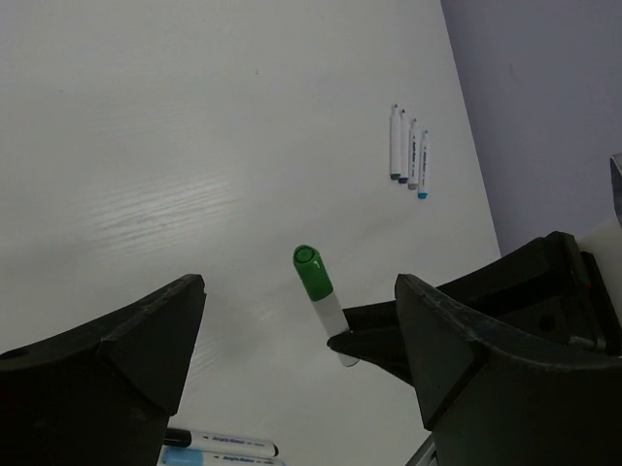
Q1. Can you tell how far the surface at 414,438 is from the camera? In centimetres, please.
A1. 49.9 centimetres

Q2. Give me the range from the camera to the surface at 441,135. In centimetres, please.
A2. 62.1 centimetres

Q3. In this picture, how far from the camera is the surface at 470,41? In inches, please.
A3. 27.1 inches

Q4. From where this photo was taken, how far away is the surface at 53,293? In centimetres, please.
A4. 25.7 centimetres

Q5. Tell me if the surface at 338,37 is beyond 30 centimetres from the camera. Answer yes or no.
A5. yes

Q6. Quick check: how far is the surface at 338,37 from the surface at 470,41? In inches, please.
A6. 13.7 inches

